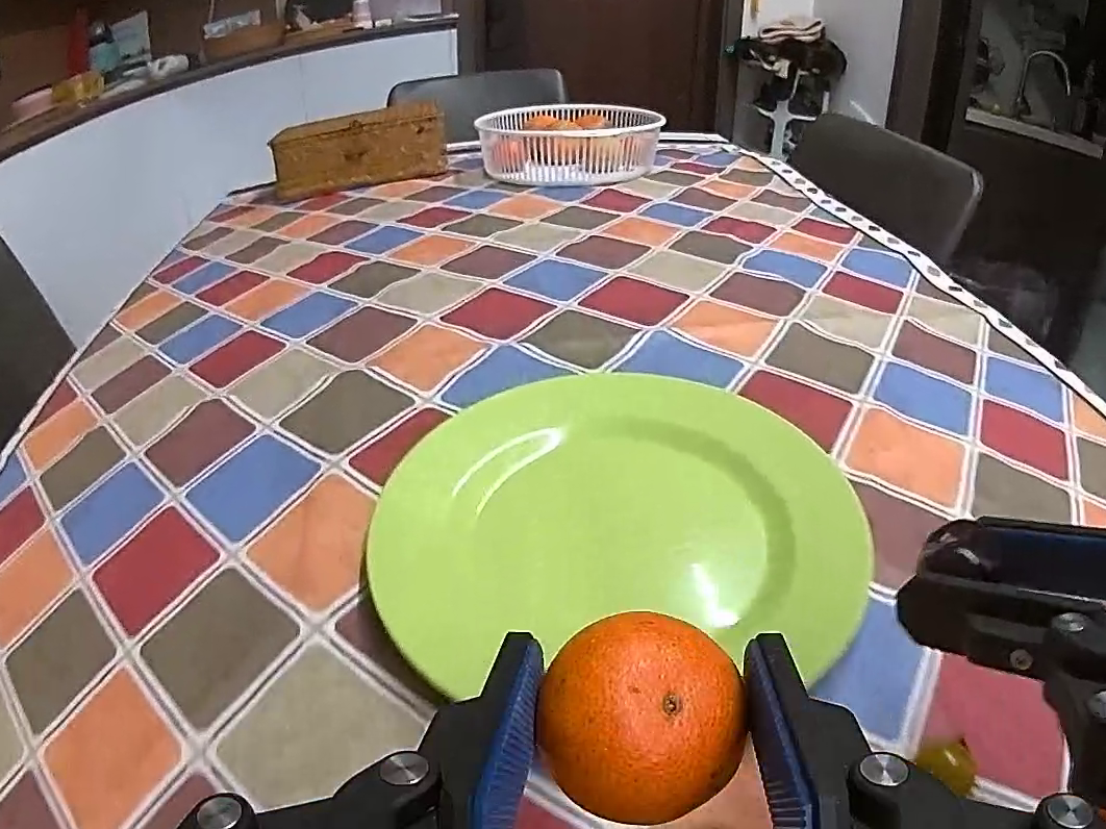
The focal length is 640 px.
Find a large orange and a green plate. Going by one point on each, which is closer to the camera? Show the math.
Large orange: pixel (641, 722), depth ≈ 10.2 cm
Green plate: pixel (559, 505), depth ≈ 30.1 cm
Comparison: 10.2 < 30.1
Closer to the camera: large orange
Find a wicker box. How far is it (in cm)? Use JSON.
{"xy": [392, 143], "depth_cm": 74.9}
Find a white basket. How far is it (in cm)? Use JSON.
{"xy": [611, 152], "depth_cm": 75.8}
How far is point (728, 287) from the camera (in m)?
0.509
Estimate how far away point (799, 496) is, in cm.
29.8
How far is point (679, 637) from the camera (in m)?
0.115
